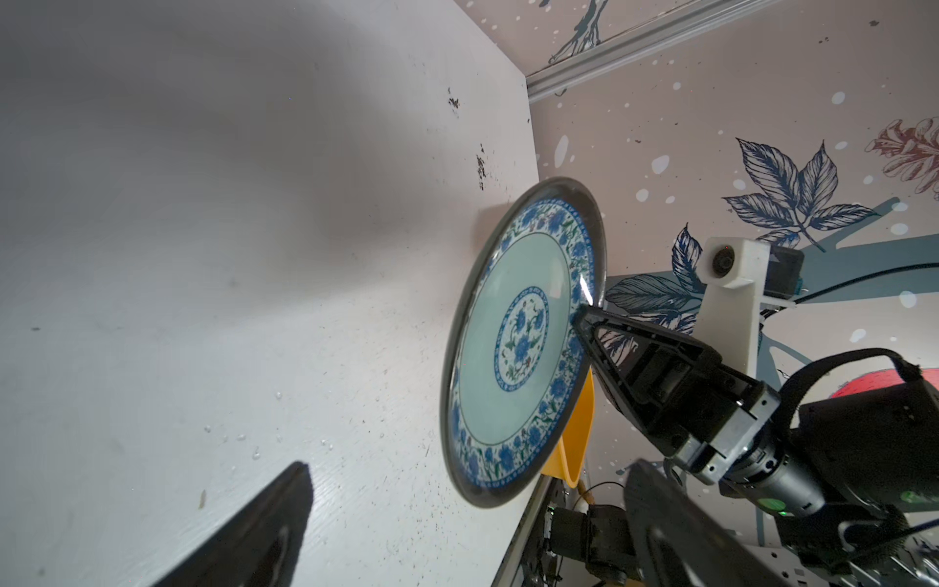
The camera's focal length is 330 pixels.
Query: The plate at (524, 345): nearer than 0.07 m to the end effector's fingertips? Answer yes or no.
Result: No.
